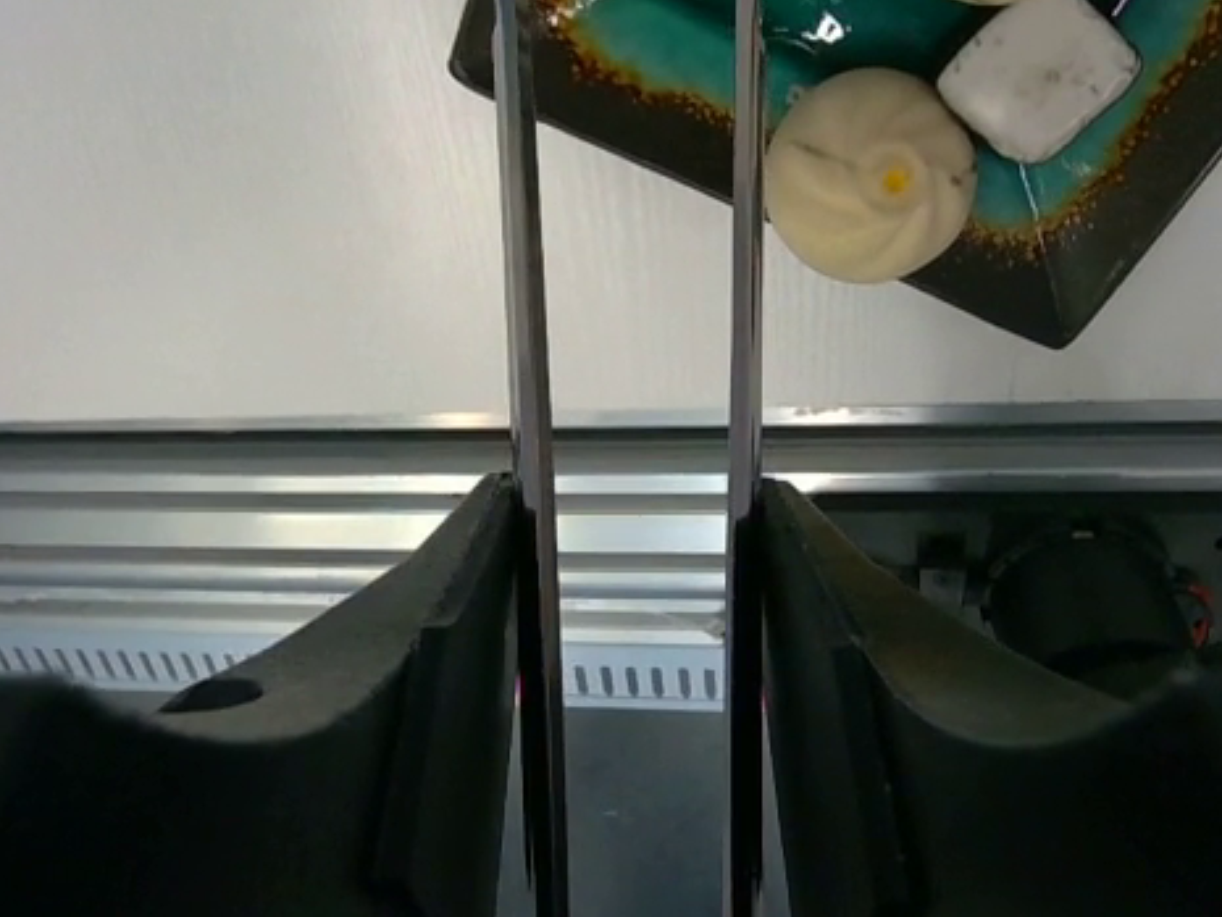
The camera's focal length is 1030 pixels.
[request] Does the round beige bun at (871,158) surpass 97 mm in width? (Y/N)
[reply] N.
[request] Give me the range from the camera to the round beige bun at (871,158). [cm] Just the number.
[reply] 27.0
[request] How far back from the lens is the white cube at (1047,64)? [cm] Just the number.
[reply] 26.6
